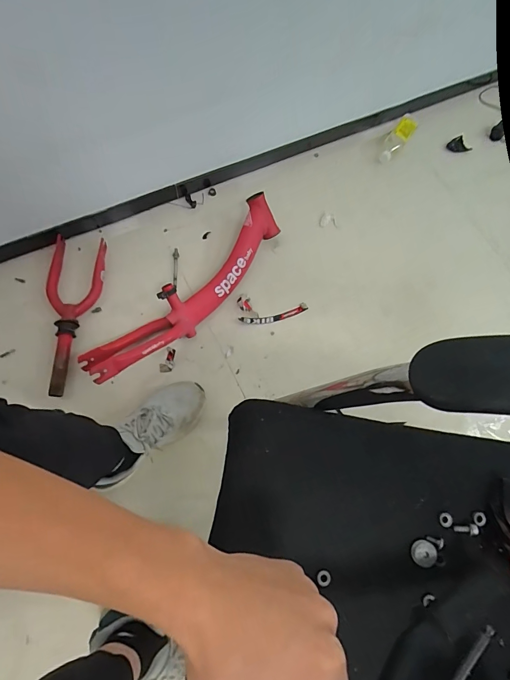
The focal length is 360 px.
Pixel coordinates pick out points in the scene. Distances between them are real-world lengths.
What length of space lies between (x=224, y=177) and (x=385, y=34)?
453 mm

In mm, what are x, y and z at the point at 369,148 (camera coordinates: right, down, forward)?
(333, -556, 1052)

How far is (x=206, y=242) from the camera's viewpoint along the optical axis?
926mm

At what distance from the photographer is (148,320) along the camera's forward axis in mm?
844

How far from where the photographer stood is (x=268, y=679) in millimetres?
192

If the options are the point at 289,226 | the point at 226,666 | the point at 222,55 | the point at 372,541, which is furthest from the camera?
the point at 289,226

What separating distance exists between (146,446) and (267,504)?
401 mm

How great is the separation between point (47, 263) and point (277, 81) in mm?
637

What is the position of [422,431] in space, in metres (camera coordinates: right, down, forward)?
(0.177, 0.096, 0.384)

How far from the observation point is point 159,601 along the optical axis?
0.20 metres

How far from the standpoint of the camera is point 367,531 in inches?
13.08

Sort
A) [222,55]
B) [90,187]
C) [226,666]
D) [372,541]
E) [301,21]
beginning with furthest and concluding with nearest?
[90,187]
[301,21]
[222,55]
[372,541]
[226,666]

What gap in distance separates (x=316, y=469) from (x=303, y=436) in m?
0.03

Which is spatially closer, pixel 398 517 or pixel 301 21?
pixel 398 517

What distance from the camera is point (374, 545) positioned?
330 millimetres

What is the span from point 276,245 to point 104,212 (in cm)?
42.1

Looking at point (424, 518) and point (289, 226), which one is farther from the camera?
point (289, 226)

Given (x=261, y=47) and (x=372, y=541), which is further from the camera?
(x=261, y=47)

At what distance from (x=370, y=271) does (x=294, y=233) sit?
8.67 inches

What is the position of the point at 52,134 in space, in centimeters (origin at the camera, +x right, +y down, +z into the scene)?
(-33.8, -34.3, 60.6)

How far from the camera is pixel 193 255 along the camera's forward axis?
913mm

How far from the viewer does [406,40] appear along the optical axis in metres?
0.80

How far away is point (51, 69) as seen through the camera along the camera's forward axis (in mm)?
396
